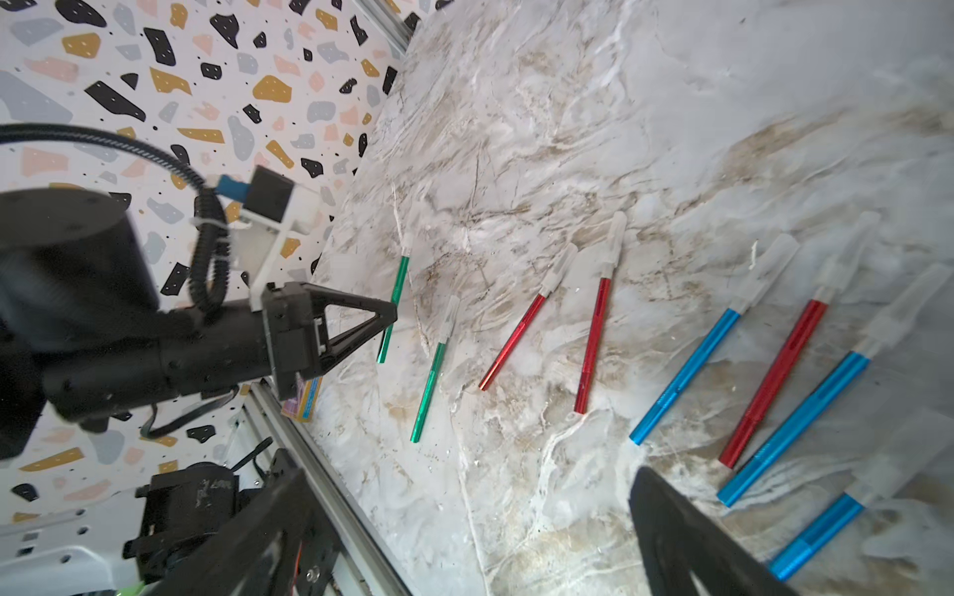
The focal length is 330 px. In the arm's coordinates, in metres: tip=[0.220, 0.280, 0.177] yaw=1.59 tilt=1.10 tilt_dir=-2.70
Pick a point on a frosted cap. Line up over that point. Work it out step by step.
Frosted cap: at (561, 265)
Going straight down, the gripper lands at: (636, 488)
Error right in the picture ≈ -0.024 m
Error up in the picture ≈ 0.152 m
Picture right, in the arm's axes = (cos(yaw), sin(yaw)) = (cos(1.59), sin(1.59)) = (-0.019, 1.000)
Picture up, in the arm's axes = (-sin(yaw), cos(yaw)) = (-1.000, -0.019)
Move = error right * picture right + error up * picture up = -0.024 * (-0.019, 1.000) + 0.152 * (-1.000, -0.019) = (-0.152, -0.027) m
New position = tip + move = (0.220, 0.280) + (-0.152, -0.027) = (0.068, 0.253) m
Distance to move = sqrt((-0.152)^2 + (-0.027)^2) = 0.154 m
Already lined up (within 0.02 m)? 0.154 >= 0.02, so no
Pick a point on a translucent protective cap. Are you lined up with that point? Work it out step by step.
Translucent protective cap: at (783, 249)
Going straight down, the gripper lands at: (636, 488)
Error right in the picture ≈ 0.105 m
Error up in the picture ≈ 0.111 m
Picture right, in the arm's axes = (cos(yaw), sin(yaw)) = (cos(1.59), sin(1.59)) = (-0.019, 1.000)
Picture up, in the arm's axes = (-sin(yaw), cos(yaw)) = (-1.000, -0.019)
Move = error right * picture right + error up * picture up = 0.105 * (-0.019, 1.000) + 0.111 * (-1.000, -0.019) = (-0.113, 0.103) m
New position = tip + move = (0.220, 0.280) + (-0.113, 0.103) = (0.107, 0.383) m
Distance to move = sqrt((-0.113)^2 + 0.103^2) = 0.153 m
Lined up (within 0.02 m)? 0.153 >= 0.02, so no
